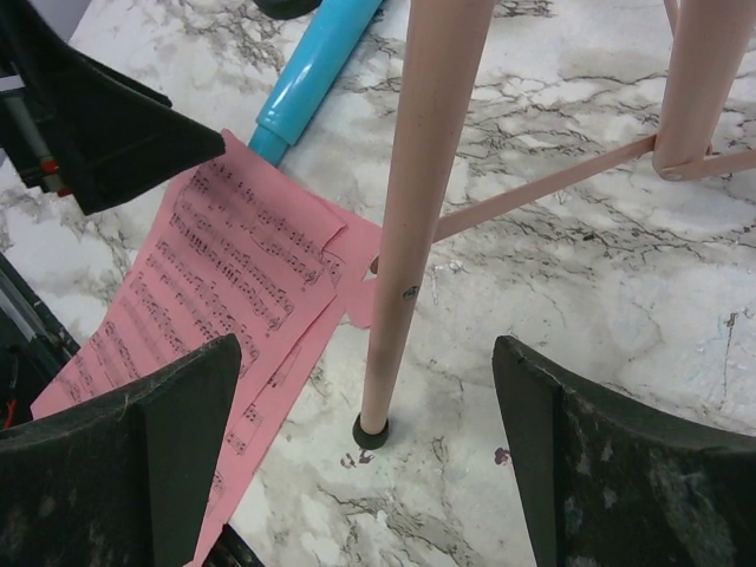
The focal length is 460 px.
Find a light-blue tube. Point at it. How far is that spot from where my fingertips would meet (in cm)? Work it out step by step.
Where the fingertips would meet: at (363, 347), depth ≈ 14.9 cm
Light-blue tube: at (339, 23), depth ≈ 31.3 cm
Ahead = object depth − fingertip depth = 31.3 − 14.9 = 16.4 cm
Right of the fingertips ≈ -2.3 cm
Down from the fingertips ≈ -20.0 cm
Distance = √(ahead² + right² + down²) = √(16.4² + (-2.3)² + (-20.0)²) = 26.0 cm
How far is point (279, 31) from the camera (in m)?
0.383
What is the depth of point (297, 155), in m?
0.342
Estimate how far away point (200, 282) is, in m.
0.354
